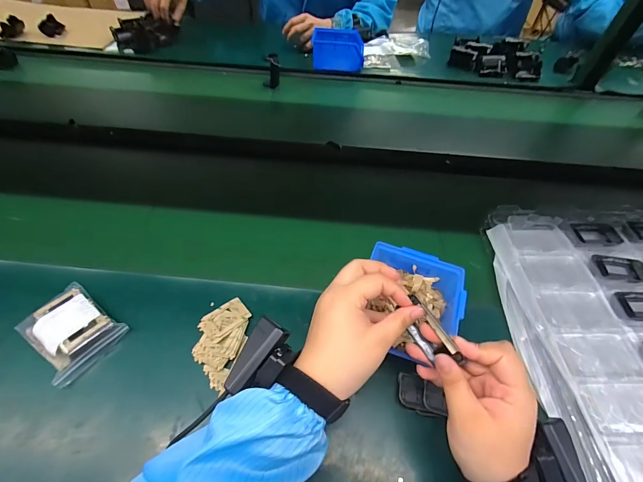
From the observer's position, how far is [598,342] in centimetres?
40.4

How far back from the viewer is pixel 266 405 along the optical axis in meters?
0.257

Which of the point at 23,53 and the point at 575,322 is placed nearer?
the point at 575,322

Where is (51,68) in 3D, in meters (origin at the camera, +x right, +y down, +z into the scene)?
(-0.685, -0.437, 0.824)

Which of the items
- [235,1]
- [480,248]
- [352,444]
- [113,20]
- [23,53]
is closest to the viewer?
[352,444]

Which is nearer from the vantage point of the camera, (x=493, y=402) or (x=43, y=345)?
(x=493, y=402)

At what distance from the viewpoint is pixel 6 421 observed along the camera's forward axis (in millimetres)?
363

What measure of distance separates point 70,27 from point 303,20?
635mm

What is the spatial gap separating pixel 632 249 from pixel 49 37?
1.360m

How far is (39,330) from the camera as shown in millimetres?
392

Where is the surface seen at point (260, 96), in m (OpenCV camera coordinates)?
(-0.152, -0.357, 0.803)

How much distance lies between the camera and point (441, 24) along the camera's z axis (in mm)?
1107

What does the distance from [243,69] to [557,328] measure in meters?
0.874

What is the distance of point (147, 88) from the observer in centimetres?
85.0

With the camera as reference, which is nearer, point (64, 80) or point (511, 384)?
point (511, 384)

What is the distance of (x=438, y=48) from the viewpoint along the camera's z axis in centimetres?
98.3

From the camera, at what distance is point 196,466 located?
0.239 metres

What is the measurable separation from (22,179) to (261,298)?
1097 mm

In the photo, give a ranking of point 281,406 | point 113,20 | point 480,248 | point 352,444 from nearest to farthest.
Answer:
point 281,406
point 352,444
point 480,248
point 113,20

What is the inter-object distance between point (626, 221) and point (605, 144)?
42.4 centimetres

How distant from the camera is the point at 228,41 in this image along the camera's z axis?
1.104 meters

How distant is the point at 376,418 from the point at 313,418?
0.481 feet

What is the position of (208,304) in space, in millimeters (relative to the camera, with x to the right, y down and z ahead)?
(-154, 87, 444)
